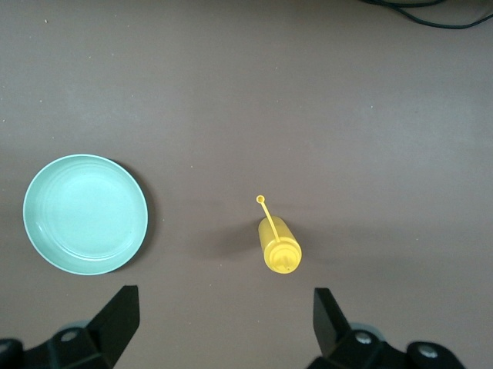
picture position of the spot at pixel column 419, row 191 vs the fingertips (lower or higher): higher
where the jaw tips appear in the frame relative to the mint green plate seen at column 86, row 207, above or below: below
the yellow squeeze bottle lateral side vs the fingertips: right
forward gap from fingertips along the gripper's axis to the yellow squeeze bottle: 20 centimetres
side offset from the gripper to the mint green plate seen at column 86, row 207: 26 centimetres to the left
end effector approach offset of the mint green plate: 33 centimetres
